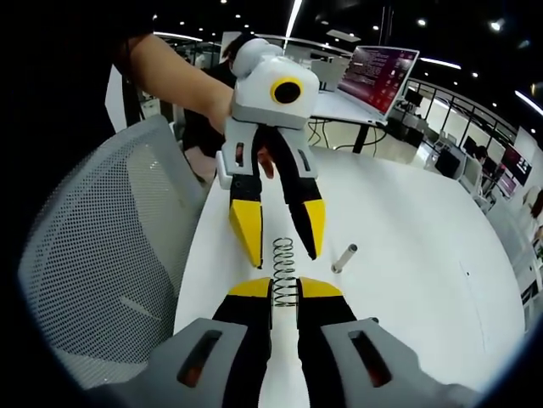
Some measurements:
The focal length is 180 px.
> Which has the larger distance to the camera, the surface at (221,229) or the surface at (203,259)? Answer in a sentence.
Of the two, the surface at (221,229) and the surface at (203,259), the farther is the surface at (221,229).
> Could you figure out which of the surface at (138,202) and the surface at (418,195) is farther away? Answer in a sentence.
Of the surface at (138,202) and the surface at (418,195), the camera is farther from the surface at (418,195).
> Say the depth of the surface at (292,332). Answer in a sentence.
The camera is separated from the surface at (292,332) by 16.5 centimetres.
> Pick the farther one: the surface at (337,295) or the surface at (137,190). Answer in a sentence.
Between the surface at (137,190) and the surface at (337,295), the one that lies farther from the camera is the surface at (137,190).
